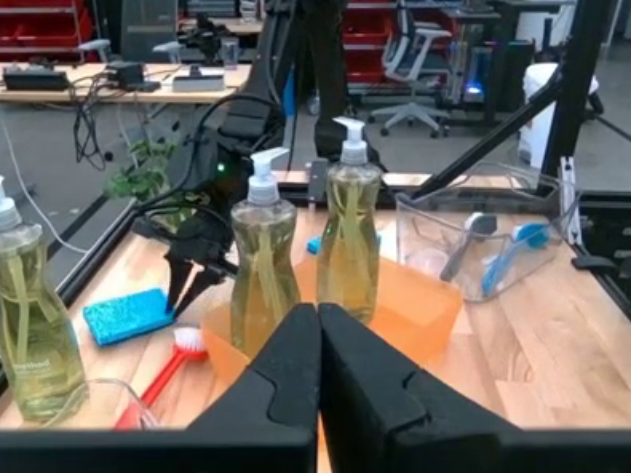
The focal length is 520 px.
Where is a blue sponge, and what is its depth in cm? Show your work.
Position in the image: (125, 317)
Edge pixels: (89, 327), (165, 306)
Apparent span = √((165 − 89)² + (327 − 306)²) = 79 px
True span ≈ 9.2 cm
Distance = focal length × true span ÷ apparent span = 520 × 9.2 ÷ 79 = 60.6 cm
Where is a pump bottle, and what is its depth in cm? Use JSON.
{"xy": [39, 353], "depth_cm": 48.5}
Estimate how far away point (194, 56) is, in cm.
265.6
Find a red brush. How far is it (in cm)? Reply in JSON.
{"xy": [189, 347], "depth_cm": 57.4}
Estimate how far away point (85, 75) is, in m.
2.336
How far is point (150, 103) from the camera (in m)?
2.224
